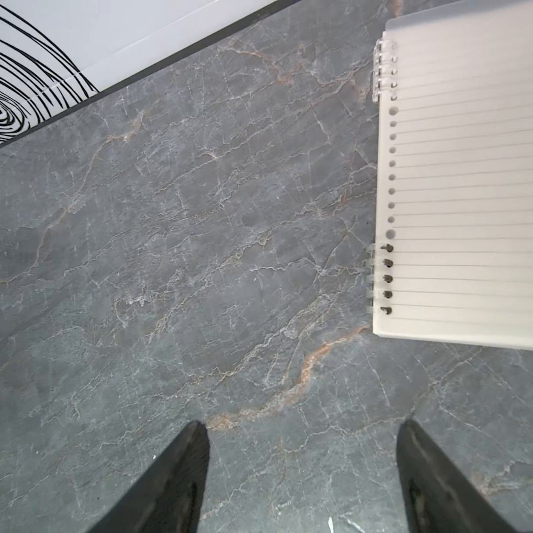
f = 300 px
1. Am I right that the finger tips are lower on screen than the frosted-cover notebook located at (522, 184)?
Yes.
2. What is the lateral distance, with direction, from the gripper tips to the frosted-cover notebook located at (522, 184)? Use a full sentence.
Measured left/right from the fingertips, the frosted-cover notebook located at (522, 184) sits 13.2 centimeters to the right.
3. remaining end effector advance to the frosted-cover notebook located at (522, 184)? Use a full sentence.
The approach depth from the fingertips to the frosted-cover notebook located at (522, 184) is about 12.1 centimeters.
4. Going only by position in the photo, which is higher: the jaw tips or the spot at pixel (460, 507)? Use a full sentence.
The jaw tips are higher in the photo.
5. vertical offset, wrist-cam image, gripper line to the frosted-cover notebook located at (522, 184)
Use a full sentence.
In the gripper frame, the vertical correction needed to align with the frosted-cover notebook located at (522, 184) is 4.8 centimeters up.
